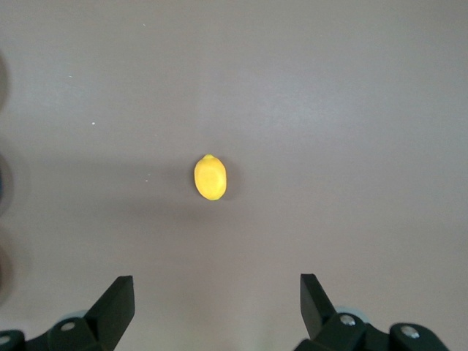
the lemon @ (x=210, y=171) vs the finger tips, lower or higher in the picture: higher
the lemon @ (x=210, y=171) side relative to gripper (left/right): left
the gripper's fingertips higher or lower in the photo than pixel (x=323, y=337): higher
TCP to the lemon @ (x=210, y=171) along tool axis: 38.3 centimetres
